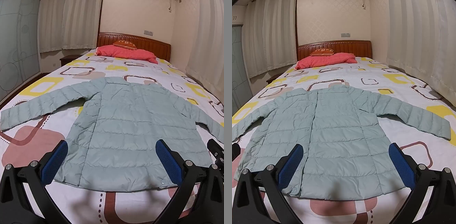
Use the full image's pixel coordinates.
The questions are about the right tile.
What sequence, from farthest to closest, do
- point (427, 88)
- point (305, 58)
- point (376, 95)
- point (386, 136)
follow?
point (305, 58) > point (427, 88) > point (376, 95) > point (386, 136)

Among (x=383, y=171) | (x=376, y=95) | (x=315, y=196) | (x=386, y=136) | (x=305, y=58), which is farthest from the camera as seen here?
(x=305, y=58)

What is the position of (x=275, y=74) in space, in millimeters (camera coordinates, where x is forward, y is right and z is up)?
(1733, -1391, 773)

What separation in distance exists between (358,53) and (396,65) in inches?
37.93

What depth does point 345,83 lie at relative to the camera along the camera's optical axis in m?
0.65

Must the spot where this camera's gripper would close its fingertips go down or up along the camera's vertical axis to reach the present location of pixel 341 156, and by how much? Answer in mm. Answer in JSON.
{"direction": "down", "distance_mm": 60}

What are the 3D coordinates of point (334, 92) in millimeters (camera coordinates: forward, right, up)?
(512, -46, 96)

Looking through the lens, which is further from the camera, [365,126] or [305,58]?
[305,58]

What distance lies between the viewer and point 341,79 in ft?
2.38

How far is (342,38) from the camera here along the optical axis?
1.58 metres

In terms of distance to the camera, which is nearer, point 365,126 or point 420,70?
point 365,126

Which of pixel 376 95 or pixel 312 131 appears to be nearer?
pixel 312 131

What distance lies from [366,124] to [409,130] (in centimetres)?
14.9

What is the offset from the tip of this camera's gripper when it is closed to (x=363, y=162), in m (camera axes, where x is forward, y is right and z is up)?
(0.084, 0.039, -0.070)

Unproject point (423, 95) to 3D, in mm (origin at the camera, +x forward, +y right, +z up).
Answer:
(490, 461, 100)

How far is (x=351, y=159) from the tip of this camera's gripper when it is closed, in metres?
0.11

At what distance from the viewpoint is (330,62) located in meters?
1.30

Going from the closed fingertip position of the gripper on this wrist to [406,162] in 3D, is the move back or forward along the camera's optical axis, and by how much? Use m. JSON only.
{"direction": "back", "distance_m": 0.060}

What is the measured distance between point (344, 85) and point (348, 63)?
3.012 feet

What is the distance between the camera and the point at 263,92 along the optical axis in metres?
0.70

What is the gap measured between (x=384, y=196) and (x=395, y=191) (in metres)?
0.03

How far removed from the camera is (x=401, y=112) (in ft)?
1.11

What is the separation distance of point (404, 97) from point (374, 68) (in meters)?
0.68

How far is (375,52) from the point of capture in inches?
59.93

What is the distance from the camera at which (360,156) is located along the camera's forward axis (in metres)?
0.23

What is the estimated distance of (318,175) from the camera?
18.6 centimetres

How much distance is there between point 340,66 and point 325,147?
105.4cm
